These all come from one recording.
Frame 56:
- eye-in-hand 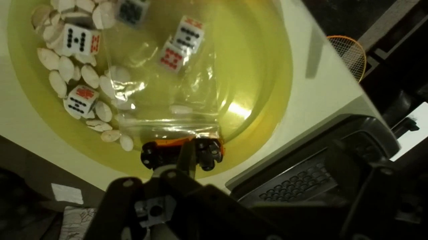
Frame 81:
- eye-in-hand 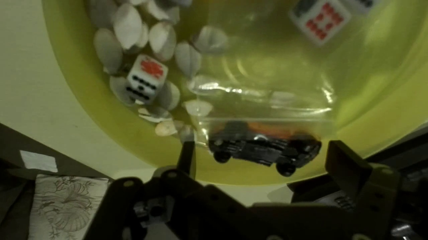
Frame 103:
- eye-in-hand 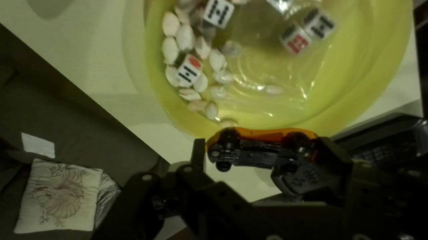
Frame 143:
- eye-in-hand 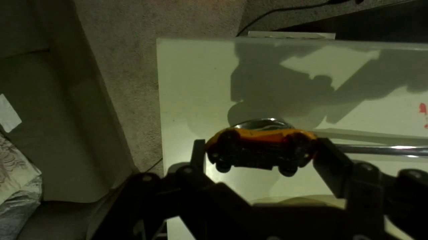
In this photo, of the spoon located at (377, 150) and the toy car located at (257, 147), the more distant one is the spoon.
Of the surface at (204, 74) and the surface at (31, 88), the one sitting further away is the surface at (31, 88).
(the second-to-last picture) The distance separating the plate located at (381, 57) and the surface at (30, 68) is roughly 150.3cm.
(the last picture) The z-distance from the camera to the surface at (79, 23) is 140.0cm.
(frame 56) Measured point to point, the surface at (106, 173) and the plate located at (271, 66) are 19.2cm apart.
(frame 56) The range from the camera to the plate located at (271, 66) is 17.6cm.
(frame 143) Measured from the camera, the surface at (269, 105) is 18.5cm away.
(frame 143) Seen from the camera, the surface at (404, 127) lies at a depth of 17.0cm.
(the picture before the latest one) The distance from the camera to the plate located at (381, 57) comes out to 19.0cm.
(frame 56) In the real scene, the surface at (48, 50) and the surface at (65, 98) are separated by 3.8cm, point to point.
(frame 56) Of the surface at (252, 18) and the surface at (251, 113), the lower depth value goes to the surface at (252, 18).
